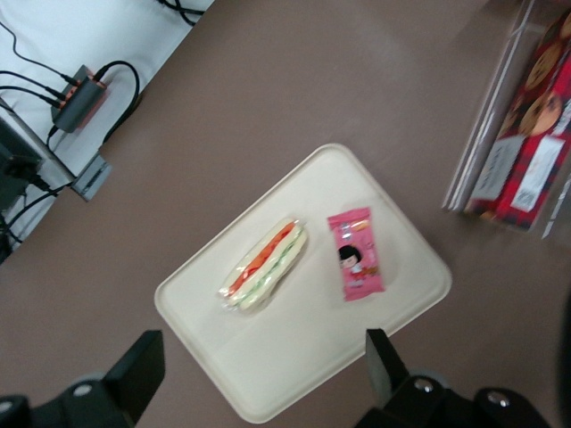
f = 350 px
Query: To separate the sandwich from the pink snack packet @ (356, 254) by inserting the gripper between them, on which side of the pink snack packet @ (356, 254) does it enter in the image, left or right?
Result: Left.
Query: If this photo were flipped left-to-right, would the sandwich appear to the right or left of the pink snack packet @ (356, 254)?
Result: Right.
